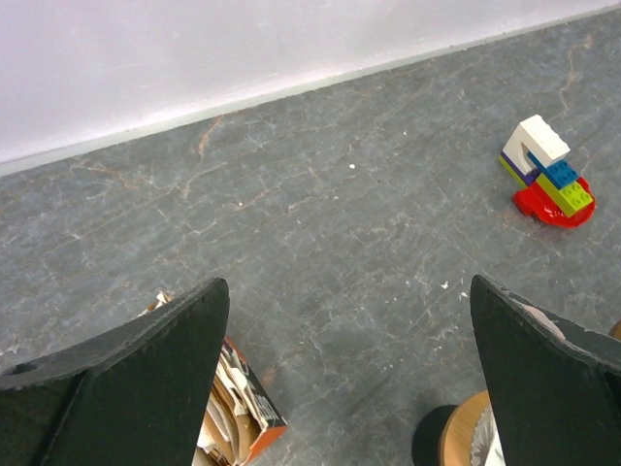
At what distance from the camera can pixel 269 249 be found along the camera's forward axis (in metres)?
0.524

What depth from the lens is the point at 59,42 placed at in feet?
1.616

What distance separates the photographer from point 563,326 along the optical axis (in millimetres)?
93

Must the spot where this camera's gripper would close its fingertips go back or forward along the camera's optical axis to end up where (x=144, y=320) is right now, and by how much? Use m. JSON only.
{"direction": "back", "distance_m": 0.040}

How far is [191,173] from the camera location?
575 mm

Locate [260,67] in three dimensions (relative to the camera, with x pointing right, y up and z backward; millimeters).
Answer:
(-70, 235, -606)

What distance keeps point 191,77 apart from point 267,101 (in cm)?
10.8

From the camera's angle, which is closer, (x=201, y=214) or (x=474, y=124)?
(x=201, y=214)

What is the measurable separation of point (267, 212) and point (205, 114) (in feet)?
0.613

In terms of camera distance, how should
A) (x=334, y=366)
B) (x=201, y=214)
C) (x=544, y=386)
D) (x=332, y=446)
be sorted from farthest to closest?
(x=201, y=214) > (x=334, y=366) > (x=332, y=446) > (x=544, y=386)

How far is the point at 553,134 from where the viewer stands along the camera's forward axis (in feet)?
1.632

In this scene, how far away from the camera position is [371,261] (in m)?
0.513

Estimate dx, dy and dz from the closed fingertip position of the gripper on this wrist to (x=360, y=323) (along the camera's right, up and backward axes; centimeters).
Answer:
(4.5, -8.5, -33.1)

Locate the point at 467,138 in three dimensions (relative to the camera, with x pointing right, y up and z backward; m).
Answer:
(0.229, 0.138, -0.593)

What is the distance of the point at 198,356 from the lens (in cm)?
12.3

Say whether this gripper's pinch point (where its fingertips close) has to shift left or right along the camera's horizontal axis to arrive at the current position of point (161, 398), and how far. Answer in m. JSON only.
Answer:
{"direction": "left", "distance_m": 0.047}

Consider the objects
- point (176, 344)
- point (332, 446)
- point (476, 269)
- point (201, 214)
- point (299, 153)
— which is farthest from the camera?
point (299, 153)

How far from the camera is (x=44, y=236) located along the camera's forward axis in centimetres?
54.0

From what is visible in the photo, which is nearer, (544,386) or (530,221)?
(544,386)

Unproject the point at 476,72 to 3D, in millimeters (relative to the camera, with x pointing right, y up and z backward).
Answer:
(268, 259, -650)

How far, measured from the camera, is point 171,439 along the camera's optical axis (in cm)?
10.6

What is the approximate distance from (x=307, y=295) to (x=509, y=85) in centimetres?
46.6

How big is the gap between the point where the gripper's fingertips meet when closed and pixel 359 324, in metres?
0.345

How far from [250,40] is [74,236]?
333 millimetres

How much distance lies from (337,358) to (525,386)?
1.253 feet

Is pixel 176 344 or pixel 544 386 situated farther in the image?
pixel 176 344

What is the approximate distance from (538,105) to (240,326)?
547mm
